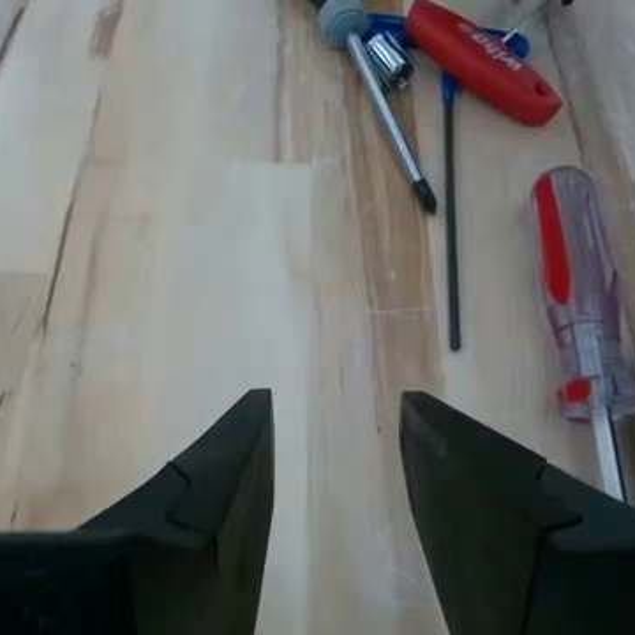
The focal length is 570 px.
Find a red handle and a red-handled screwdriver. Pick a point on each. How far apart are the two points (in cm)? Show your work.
Red handle: at (473, 53), depth ≈ 24.4 cm
Red-handled screwdriver: at (598, 395), depth ≈ 16.6 cm
Gap across the image ≈ 13.8 cm
Depth gap = 24.4 − 16.6 = 7.8 cm
Distance = √(gap across the image² + depth gap²) = √(13.8² + 7.8²) = 15.9 cm
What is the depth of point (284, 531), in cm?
16.2
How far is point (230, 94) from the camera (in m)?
0.25
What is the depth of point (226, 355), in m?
0.19
